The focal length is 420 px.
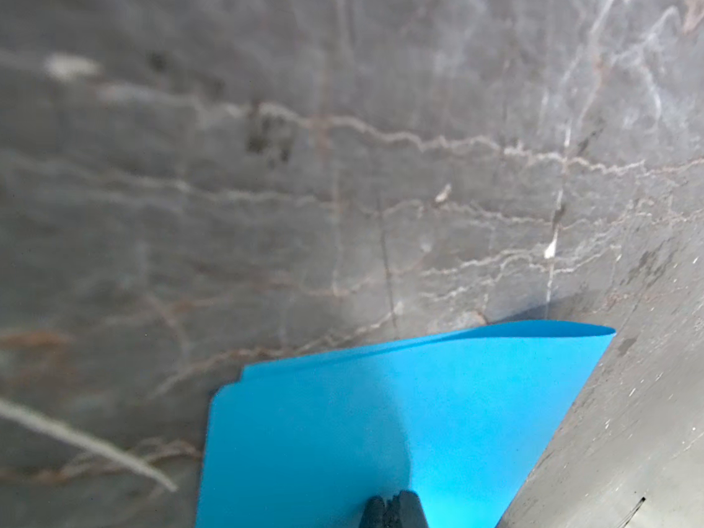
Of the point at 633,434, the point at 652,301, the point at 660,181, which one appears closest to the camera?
the point at 660,181

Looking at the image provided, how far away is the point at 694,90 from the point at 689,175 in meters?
0.029

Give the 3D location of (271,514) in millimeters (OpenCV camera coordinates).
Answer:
(-14, 41, 72)

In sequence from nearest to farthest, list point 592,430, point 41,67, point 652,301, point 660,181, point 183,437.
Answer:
point 41,67, point 183,437, point 660,181, point 652,301, point 592,430

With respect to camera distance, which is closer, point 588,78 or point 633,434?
point 588,78

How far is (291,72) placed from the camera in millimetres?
41

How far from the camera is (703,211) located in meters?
0.125

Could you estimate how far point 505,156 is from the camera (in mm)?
63

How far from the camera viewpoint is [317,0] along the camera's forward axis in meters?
0.040

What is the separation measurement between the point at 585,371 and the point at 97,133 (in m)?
0.118

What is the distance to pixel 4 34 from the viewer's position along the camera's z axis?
1.22 inches

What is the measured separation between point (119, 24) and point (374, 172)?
2.8 centimetres

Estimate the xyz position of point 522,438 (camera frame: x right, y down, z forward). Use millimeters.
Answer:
(48, 46, 111)

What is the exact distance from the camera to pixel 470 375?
0.083 m

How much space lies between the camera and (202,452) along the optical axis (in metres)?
0.058

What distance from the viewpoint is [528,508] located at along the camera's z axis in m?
0.182

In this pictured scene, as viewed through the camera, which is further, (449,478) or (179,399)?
(449,478)

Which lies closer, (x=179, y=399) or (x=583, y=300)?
(x=179, y=399)

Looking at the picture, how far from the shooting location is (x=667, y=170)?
0.096m

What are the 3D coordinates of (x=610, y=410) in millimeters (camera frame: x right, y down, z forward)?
(122, 64, 181)

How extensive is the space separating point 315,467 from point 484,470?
0.060m

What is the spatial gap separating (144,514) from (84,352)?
0.027 metres

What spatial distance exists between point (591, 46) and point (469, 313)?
0.045 meters
